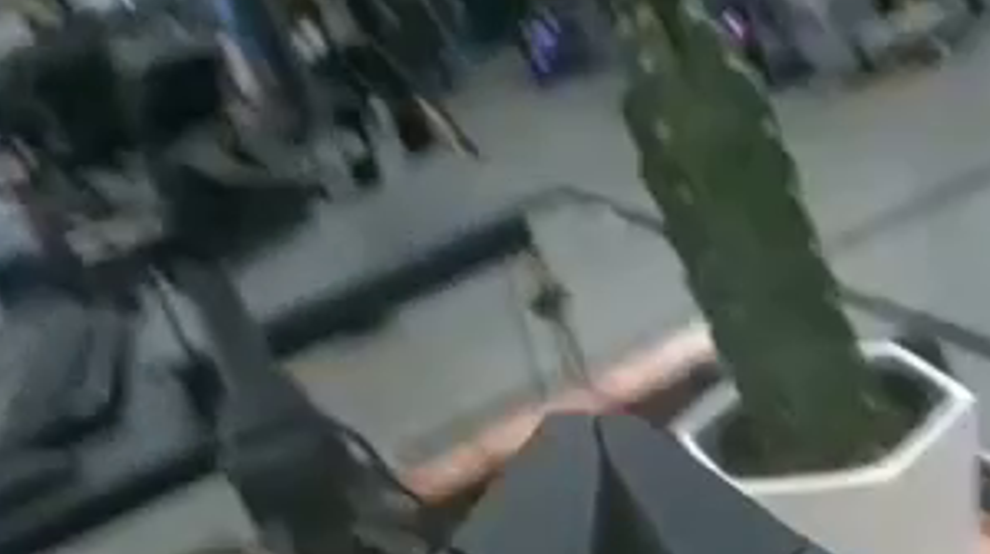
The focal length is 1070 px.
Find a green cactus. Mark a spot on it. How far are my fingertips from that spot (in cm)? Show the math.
Where the fingertips would meet: at (600, 458), depth ≈ 10.9 cm
Green cactus: at (747, 255), depth ≈ 48.5 cm
Forward = object depth - fingertip depth = 48.5 - 10.9 = 37.6 cm
Right of the fingertips ≈ 10.3 cm
Down from the fingertips ≈ -2.8 cm
Total distance = √(forward² + right² + down²) = √(37.6² + 10.3² + (-2.8)²) = 39.1 cm
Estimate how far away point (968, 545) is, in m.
0.51
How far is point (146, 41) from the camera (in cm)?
54.7
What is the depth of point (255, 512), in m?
0.76
